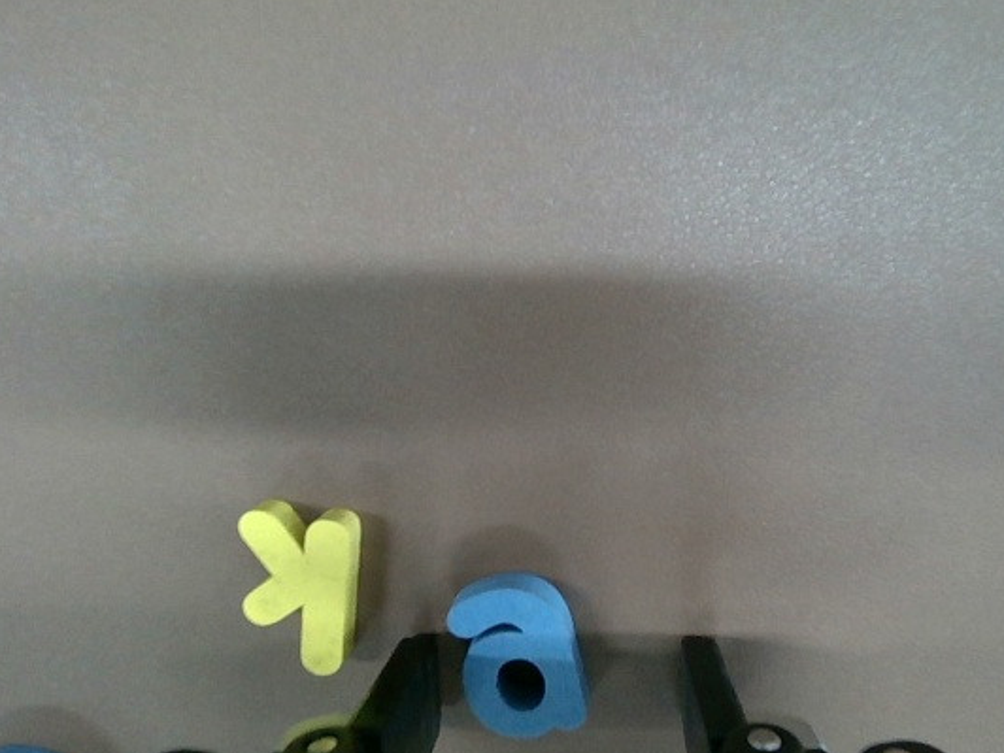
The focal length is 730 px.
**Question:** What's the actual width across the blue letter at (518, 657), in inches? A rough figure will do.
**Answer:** 1 in

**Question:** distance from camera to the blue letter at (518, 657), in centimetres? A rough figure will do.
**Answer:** 15 cm

